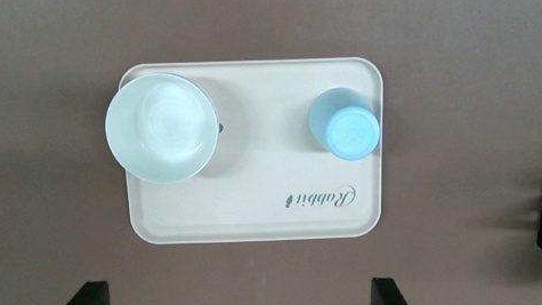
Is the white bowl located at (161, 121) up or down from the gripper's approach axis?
The gripper should go up.
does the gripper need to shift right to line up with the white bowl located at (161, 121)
no
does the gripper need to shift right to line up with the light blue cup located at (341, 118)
yes
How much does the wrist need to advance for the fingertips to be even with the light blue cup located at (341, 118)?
10.9 in in the pointing direction.
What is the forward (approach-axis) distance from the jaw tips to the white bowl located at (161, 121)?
Approx. 13.6 in.
